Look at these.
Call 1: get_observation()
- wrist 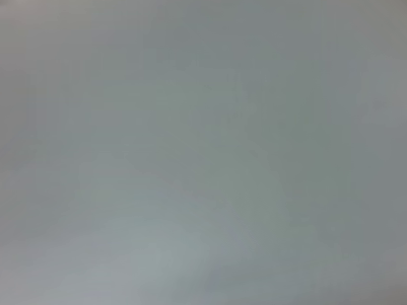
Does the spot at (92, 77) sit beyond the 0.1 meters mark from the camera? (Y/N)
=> Y
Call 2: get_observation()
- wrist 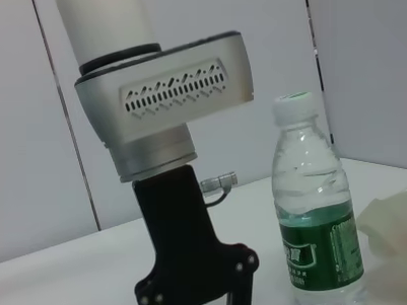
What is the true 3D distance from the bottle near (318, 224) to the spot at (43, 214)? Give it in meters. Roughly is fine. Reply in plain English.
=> About 0.52 meters apart.
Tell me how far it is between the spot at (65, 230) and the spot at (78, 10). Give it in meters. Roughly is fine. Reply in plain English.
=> Best guess: 0.55 meters.
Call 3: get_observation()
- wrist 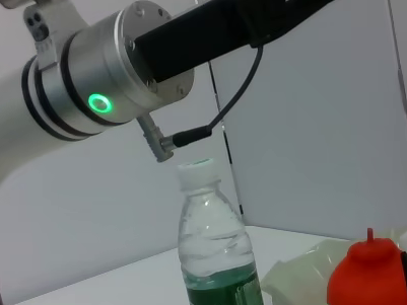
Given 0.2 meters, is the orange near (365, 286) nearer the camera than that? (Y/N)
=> N
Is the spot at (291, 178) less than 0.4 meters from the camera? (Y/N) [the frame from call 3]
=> N
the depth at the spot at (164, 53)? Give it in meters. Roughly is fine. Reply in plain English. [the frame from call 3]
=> The camera is 0.36 meters from the spot at (164, 53).
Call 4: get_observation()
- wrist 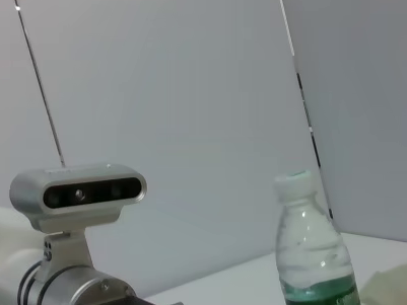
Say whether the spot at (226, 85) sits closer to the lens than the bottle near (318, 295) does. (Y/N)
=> N
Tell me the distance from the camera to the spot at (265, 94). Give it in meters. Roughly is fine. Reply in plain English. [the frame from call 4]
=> I'd say 1.00 meters.
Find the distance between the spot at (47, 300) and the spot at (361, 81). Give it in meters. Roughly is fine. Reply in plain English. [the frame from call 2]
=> Approximately 0.53 meters.
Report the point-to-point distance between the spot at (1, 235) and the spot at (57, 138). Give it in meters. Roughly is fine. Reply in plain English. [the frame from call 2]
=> Looks like 0.15 meters.
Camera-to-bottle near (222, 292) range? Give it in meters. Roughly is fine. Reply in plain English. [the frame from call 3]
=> Somewhere near 0.48 meters.
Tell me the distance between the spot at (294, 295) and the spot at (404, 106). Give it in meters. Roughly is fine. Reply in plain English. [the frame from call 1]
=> About 0.08 meters apart.
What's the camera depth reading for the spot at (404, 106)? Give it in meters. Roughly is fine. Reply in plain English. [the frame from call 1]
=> The depth is 0.23 meters.
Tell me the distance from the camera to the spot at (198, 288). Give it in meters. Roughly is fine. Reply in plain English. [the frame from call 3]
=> Maybe 0.48 meters.
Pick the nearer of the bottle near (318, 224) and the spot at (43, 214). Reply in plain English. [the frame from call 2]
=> The bottle near (318, 224).
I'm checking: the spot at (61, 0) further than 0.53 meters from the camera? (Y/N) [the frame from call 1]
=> N
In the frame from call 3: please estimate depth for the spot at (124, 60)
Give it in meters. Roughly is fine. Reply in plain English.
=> 0.35 meters from the camera.
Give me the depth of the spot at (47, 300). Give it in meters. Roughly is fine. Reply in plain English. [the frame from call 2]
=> It's roughly 0.68 meters from the lens.
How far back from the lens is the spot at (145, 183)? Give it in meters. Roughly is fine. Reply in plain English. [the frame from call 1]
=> Its depth is about 0.21 meters.
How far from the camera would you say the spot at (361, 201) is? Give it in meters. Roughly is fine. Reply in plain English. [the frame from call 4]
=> 0.95 meters from the camera.
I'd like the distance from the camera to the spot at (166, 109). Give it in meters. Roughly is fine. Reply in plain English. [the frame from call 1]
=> Looks like 0.22 meters.
